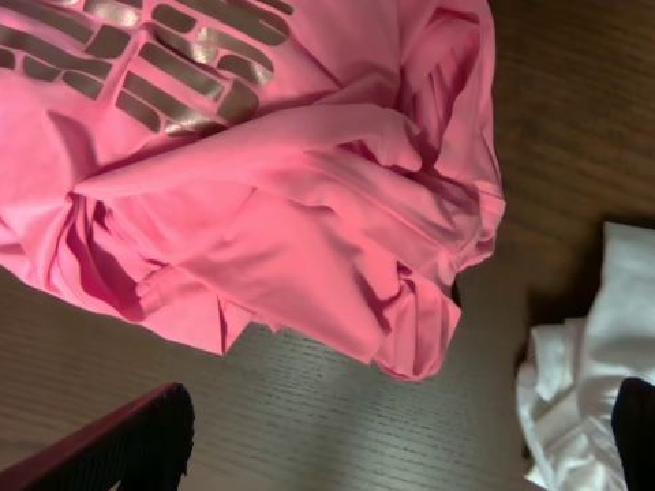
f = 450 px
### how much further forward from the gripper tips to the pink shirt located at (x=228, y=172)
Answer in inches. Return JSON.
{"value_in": 5.3}

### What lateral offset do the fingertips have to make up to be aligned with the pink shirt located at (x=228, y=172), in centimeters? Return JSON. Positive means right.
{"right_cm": -7.9}

